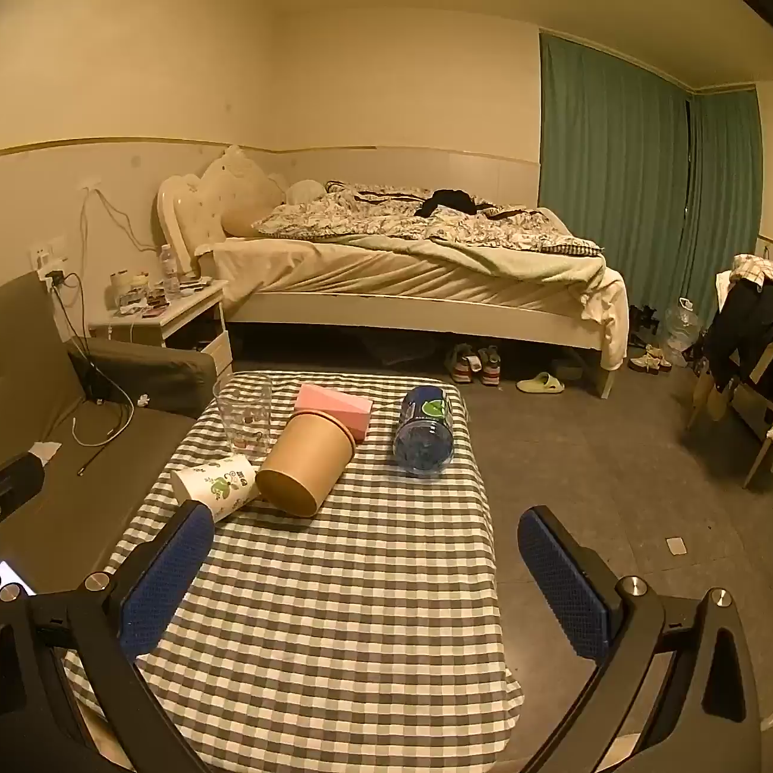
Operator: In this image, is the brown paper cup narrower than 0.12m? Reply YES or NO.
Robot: YES
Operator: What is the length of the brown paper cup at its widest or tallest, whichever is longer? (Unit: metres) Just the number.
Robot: 0.113
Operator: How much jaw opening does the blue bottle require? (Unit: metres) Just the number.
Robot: 0.063
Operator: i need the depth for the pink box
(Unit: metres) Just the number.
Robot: 0.468
